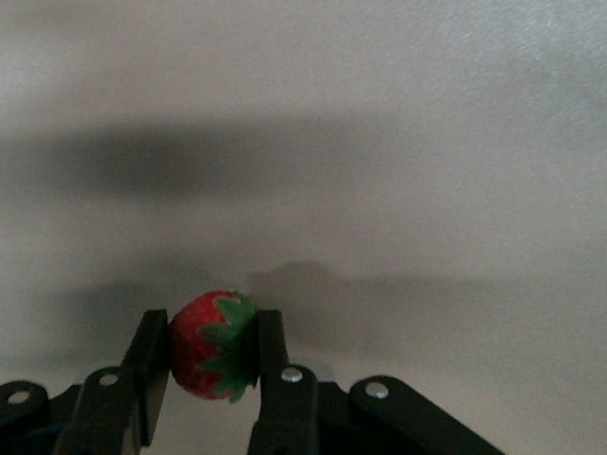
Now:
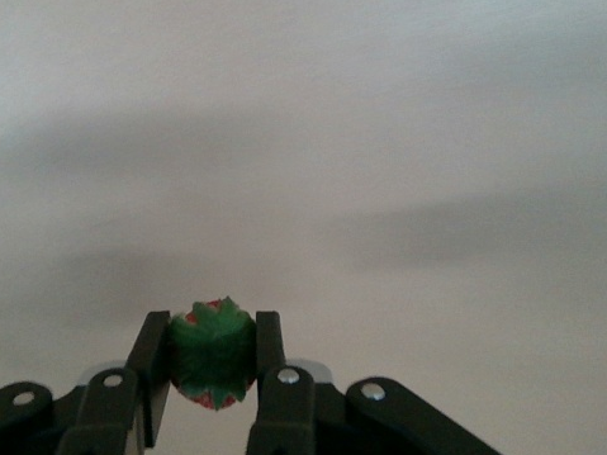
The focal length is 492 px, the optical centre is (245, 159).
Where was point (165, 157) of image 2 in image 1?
[406, 105]
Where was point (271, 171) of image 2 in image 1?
[593, 136]
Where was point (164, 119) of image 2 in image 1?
[411, 43]
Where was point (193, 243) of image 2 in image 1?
[436, 247]
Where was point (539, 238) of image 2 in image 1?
out of view
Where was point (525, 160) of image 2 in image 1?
out of view
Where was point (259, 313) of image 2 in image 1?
on the gripper
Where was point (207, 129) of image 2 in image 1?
[483, 61]
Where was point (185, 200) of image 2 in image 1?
[432, 177]
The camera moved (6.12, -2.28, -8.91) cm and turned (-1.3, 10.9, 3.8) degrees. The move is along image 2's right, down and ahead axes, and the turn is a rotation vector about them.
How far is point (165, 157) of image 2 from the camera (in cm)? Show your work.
In image 1: (406, 105)
Lens distortion: small
Without the rotation = (406, 105) rotated by (1.3, -10.9, -3.8) degrees = (304, 89)
Disparity in x = 304 − 165 = 139 px
Pixels from centre = 304 − 245 = 59 px
Depth = (focal length × move right − pixels from centre × move ahead) / disparity = (492 × 6.12 − 59 × (-8.91)) / 139 = (3011.04 − (-525.69)) / 139 = 3536.73 / 139 = 25.4 cm
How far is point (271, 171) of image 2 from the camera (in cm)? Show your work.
In image 1: (593, 136)
Lens distortion: small
Without the rotation = (593, 136) rotated by (1.3, -10.9, -3.8) degrees = (466, 110)
Disparity in x = 466 − 271 = 195 px
Pixels from centre = 466 − 245 = 221 px
Depth = (focal length × move right − pixels from centre × move ahead) / disparity = (492 × 6.12 − 221 × (-8.91)) / 195 = (3011.04 − (-1969.11)) / 195 = 4980.15 / 195 = 25.5 cm
